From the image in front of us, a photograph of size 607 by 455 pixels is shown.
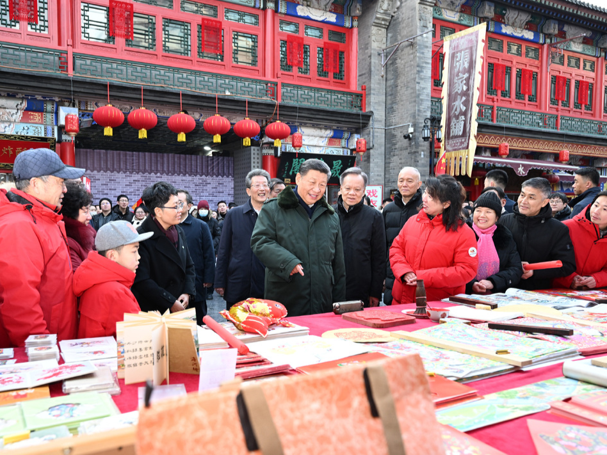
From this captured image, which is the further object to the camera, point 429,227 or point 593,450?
point 429,227

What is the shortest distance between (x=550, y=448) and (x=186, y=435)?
33.8 inches

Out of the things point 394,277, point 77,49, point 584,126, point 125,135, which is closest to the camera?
point 394,277

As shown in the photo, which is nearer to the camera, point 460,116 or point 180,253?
point 180,253

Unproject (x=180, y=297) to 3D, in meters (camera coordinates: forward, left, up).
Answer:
(3.12, 0.88, -0.50)

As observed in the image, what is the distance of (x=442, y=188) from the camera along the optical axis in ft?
9.70

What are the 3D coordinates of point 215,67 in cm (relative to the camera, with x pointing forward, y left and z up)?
(945, 189, 344)

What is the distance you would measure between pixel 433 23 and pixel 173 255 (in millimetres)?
10660

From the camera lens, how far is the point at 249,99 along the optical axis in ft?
30.4

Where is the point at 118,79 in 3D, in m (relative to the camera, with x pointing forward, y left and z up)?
(8.19, 3.47, 2.77)

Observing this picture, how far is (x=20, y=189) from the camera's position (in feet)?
7.07

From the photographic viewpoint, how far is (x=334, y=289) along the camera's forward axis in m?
3.19

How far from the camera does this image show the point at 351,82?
36.1ft

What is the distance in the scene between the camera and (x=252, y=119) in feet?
31.8

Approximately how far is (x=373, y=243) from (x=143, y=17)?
7618mm

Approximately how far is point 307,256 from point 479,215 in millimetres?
1378

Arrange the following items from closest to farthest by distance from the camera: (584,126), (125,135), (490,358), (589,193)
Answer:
(490,358) → (589,193) → (125,135) → (584,126)

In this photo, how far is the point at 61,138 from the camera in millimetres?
8080

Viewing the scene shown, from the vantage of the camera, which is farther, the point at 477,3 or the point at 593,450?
the point at 477,3

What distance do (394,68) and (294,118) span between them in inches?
118

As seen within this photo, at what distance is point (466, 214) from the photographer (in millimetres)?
4729

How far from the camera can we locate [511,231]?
11.8ft

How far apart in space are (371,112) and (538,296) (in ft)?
28.0
